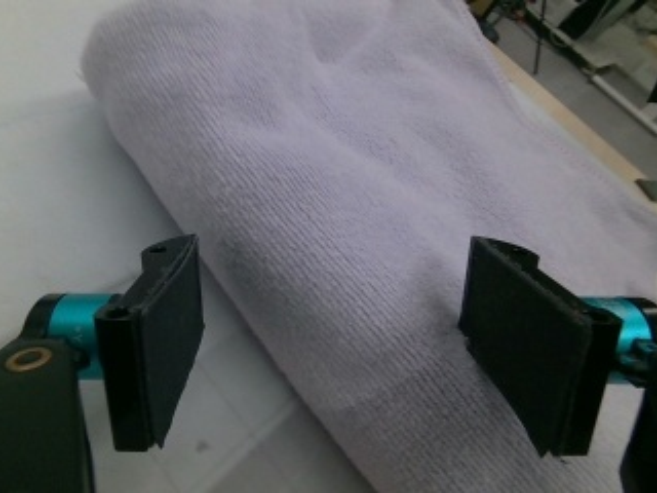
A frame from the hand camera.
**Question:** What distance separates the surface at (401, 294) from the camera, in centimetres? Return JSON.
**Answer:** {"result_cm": 9.4}

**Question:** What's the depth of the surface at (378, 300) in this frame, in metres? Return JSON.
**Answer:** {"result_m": 0.090}

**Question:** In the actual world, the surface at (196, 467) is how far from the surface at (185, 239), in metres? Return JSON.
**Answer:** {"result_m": 0.050}

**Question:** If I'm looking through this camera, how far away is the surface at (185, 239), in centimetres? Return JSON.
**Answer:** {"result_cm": 8.3}

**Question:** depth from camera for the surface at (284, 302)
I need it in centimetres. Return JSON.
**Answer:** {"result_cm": 9.0}

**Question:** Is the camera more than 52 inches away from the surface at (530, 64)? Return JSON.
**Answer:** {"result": true}

